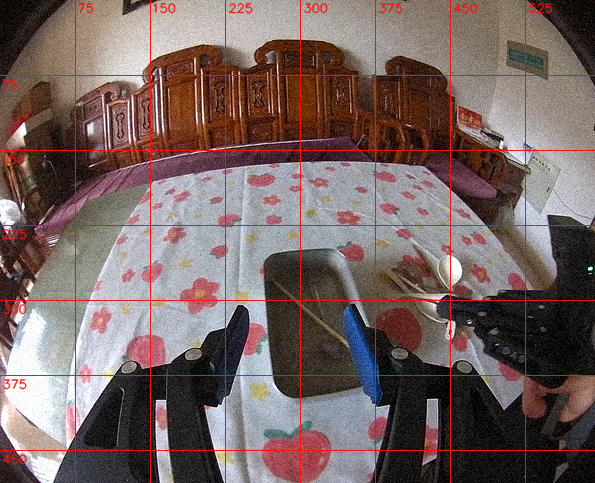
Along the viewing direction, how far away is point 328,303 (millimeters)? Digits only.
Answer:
339
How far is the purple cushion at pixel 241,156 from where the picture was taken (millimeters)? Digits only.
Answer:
1024
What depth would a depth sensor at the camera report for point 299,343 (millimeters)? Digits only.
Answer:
292
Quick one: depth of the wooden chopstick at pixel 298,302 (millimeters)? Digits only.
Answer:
332
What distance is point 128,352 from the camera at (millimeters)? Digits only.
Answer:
257
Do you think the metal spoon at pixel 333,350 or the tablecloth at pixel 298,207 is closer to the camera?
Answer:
metal spoon
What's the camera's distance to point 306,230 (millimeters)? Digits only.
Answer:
460
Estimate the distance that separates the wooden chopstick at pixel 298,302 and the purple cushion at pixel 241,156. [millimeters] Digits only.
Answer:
921
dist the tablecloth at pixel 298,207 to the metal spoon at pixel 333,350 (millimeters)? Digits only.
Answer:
332
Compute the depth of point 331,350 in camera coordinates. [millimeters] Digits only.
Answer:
285
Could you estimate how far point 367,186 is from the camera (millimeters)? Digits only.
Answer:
602
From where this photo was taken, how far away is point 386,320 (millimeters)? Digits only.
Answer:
316
